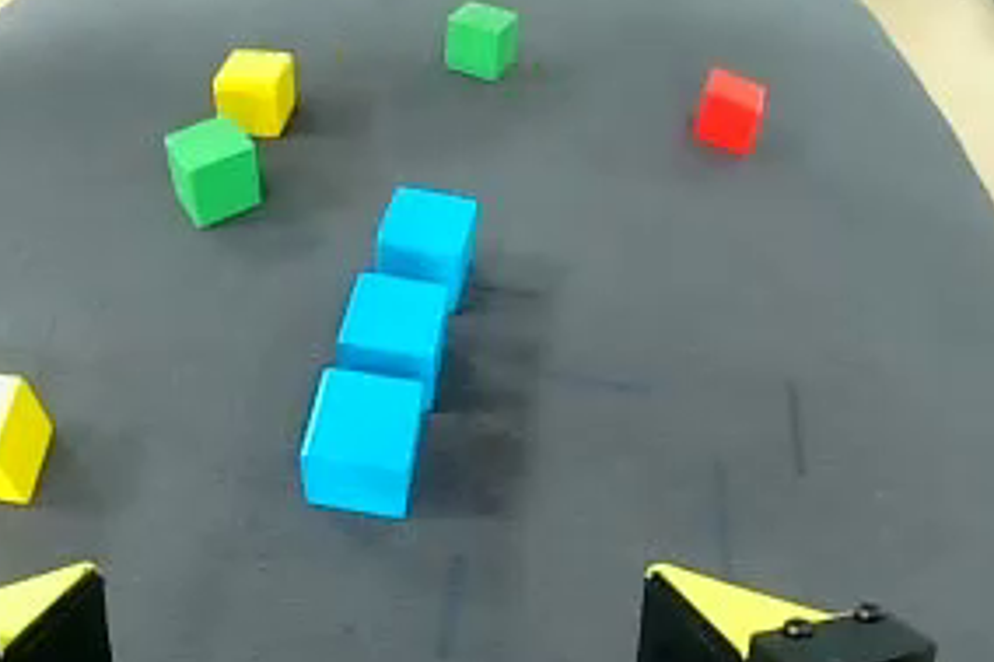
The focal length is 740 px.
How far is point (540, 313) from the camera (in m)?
0.270
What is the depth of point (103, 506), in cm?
21.1
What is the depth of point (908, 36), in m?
2.324
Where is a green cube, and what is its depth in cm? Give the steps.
Location: (211, 152)
Edges: (173, 184), (256, 157)
Apparent size = sqrt((256 - 173)**2 + (184 - 157)**2) = 87 px
Actual size ~ 3.5 cm
Depth = focal length * actual size / apparent size = 740 * 3.5 / 87 = 29.8 cm
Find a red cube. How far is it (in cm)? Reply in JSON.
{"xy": [733, 106], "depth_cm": 33.0}
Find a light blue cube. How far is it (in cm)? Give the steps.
Location: (365, 422)
Edges: (350, 508), (372, 376)
Apparent size = sqrt((372 - 350)**2 + (508 - 376)**2) = 134 px
Actual size ~ 3.8 cm
Depth = focal length * actual size / apparent size = 740 * 3.8 / 134 = 21.0 cm
